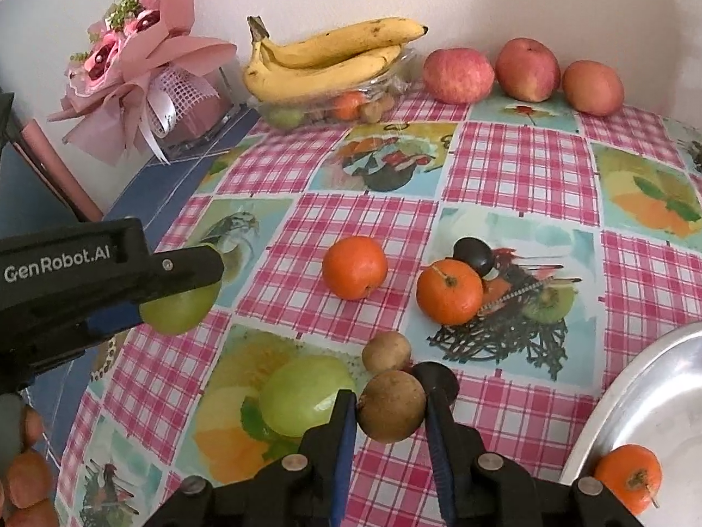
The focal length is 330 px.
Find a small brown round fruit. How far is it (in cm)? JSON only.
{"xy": [389, 415], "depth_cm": 11.0}
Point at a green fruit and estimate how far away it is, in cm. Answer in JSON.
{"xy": [296, 400], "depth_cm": 15.4}
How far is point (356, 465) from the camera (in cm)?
16.4
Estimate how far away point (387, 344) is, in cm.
17.4
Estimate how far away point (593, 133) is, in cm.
25.4
